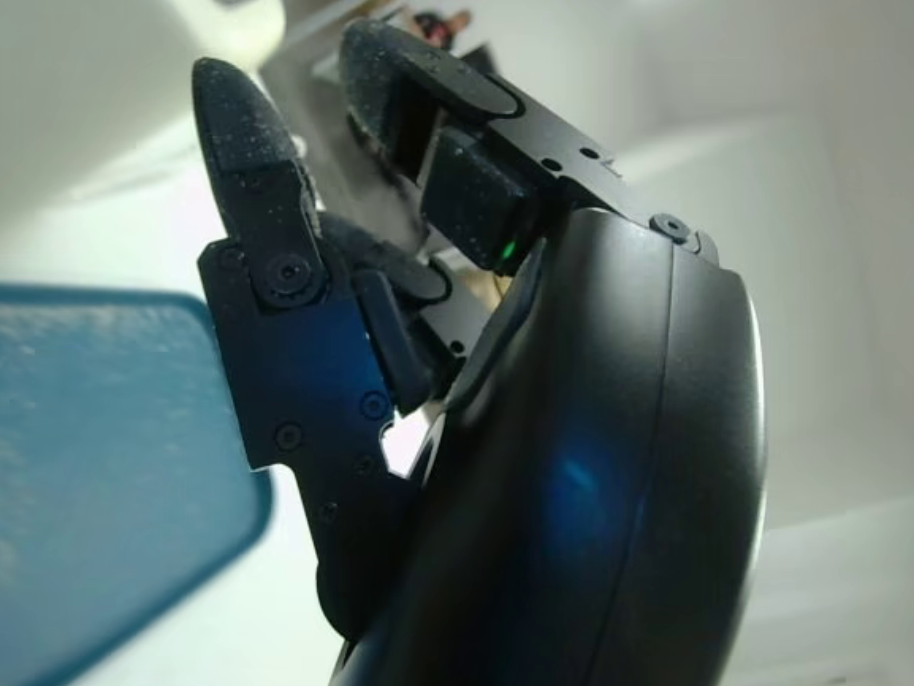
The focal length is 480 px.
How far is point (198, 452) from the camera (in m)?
0.276
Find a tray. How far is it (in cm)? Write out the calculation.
Pixel: (60, 469)
Endpoints: (102, 292), (102, 653)
Size in the image = 653 − 292 = 361 px
Real size ≈ 16.8 cm
Distance from the camera = focal length × real size ÷ size in the image = 480 × 16.8 ÷ 361 = 22.3 cm
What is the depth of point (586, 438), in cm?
5.3
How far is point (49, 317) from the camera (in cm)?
22.3
